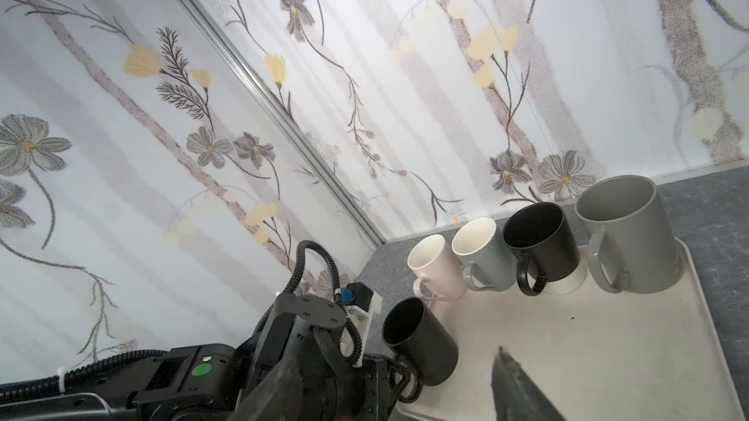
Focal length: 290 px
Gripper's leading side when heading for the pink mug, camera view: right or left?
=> Right
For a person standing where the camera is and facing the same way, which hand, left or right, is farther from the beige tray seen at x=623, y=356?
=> Left
